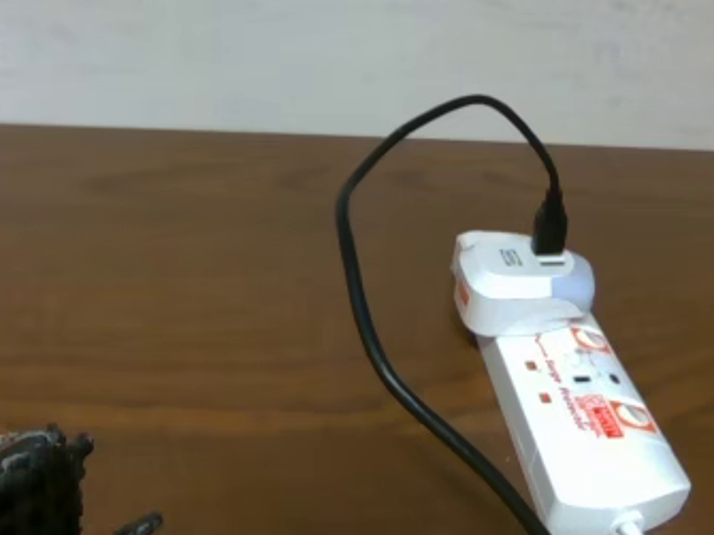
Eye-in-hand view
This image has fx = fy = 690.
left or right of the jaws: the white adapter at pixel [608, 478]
right
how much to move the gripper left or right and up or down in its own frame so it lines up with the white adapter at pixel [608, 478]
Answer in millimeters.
right 81 millimeters and down 136 millimeters
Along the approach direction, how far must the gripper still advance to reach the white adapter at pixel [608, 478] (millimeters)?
approximately 146 millimeters
